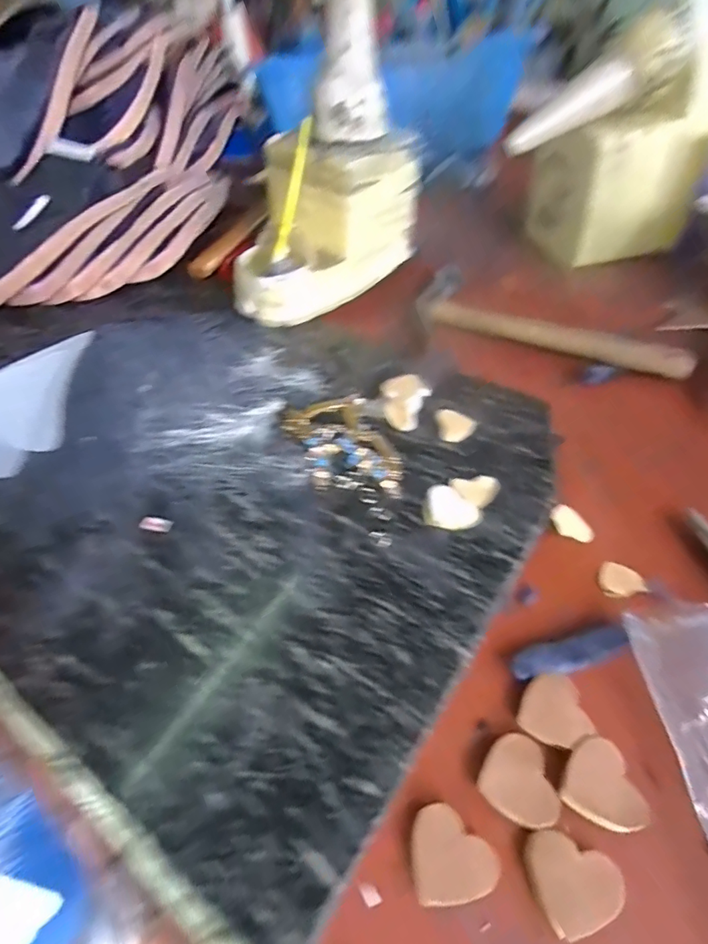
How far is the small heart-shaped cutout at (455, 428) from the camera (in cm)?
35.2
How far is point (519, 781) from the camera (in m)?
0.212
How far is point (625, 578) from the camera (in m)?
0.282
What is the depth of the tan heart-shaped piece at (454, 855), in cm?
19.9
